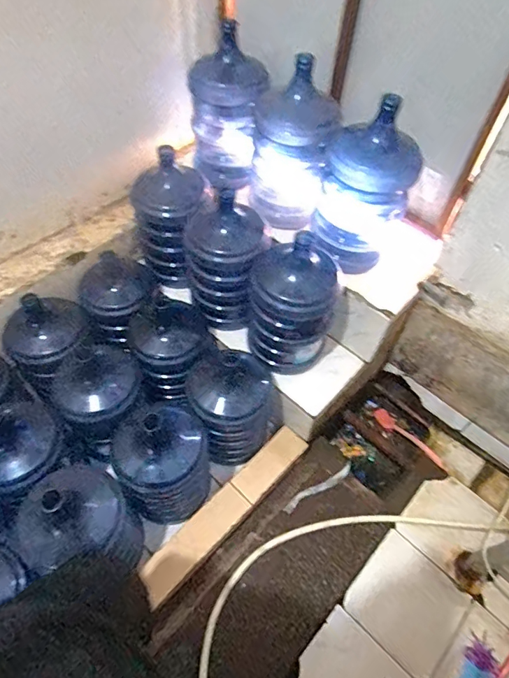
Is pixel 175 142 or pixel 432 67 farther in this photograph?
pixel 175 142

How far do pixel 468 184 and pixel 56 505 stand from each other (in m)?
1.362

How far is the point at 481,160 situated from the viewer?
115.4 cm

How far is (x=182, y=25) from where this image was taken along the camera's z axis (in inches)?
59.53

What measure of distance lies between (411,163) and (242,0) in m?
0.752

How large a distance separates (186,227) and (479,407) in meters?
1.125

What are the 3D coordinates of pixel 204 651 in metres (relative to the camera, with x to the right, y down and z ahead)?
(-0.138, 0.863, 1.224)

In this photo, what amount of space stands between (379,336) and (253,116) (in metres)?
0.784

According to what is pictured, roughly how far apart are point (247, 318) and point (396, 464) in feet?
2.575

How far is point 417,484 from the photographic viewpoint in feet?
5.047

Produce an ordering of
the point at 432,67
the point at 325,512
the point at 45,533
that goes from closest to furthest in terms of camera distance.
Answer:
the point at 45,533, the point at 432,67, the point at 325,512

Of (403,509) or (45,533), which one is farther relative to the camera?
(403,509)

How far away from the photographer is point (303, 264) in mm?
1201

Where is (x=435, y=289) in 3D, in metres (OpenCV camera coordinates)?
(0.551, -0.152, 1.352)

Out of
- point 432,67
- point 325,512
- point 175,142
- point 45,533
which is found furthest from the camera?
point 175,142

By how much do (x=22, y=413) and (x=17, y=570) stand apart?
434 mm

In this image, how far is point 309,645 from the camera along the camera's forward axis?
4.084ft

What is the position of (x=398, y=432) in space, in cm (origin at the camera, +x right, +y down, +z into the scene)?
(59.1, 38.2, 181.5)

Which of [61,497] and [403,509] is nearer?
[61,497]

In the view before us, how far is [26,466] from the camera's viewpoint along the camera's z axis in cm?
112.3

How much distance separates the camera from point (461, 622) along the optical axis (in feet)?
4.143

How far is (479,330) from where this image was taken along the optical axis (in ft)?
4.380

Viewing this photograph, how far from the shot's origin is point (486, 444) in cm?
156.4
